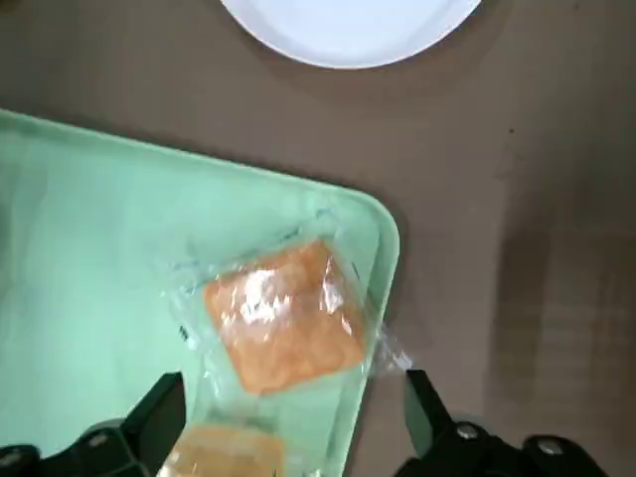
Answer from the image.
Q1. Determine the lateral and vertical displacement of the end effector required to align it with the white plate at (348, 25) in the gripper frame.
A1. 3 cm right; 18 cm up.

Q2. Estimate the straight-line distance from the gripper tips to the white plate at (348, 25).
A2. 20 cm.

